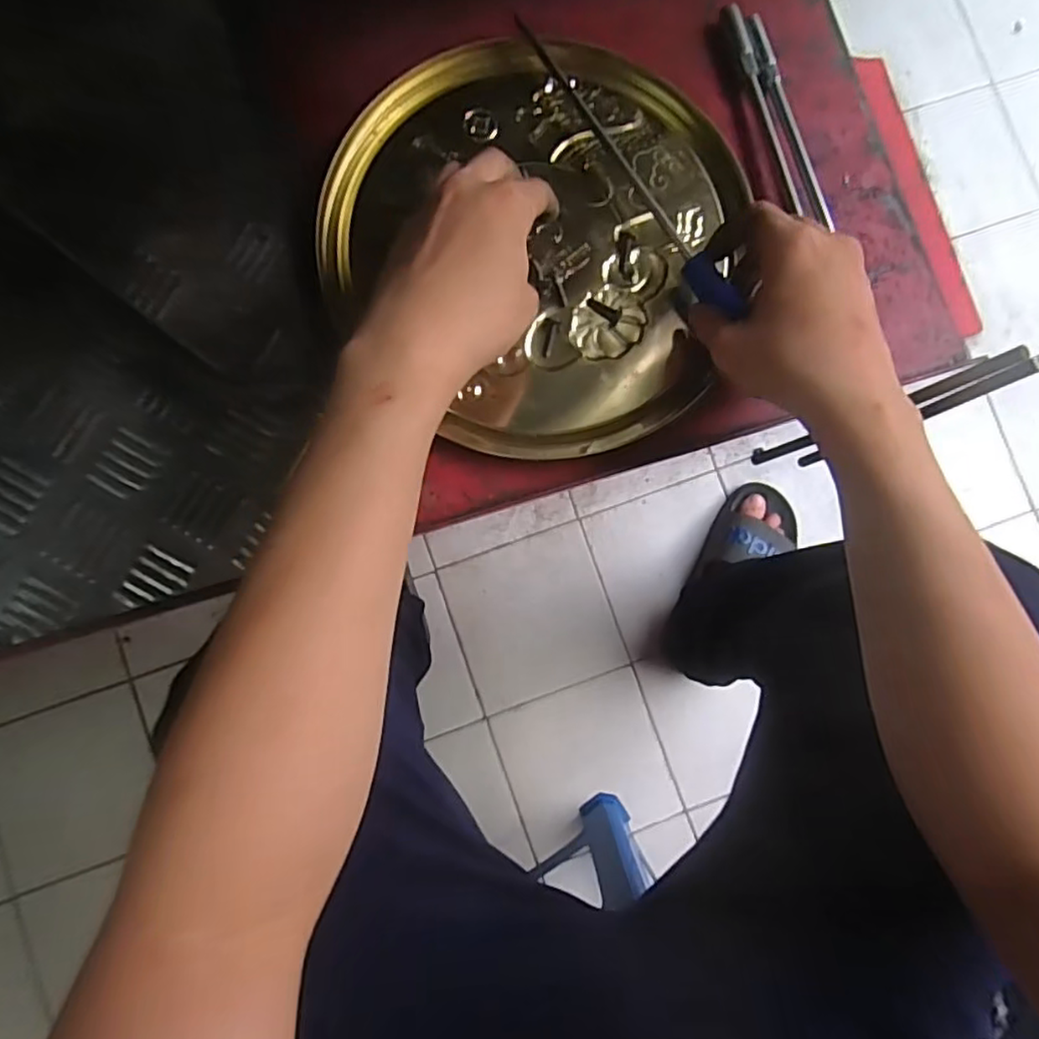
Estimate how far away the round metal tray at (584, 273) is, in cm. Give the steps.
Edges: (316, 205), (746, 205)
Physical size ≈ 26.1 cm
Size in pixels = 746 − 316 = 430 px
Focal length ≈ 650 px
Distance from the camera = focal length × physical size ÷ size in pixels = 650 × 26.1 ÷ 430 = 39.5 cm
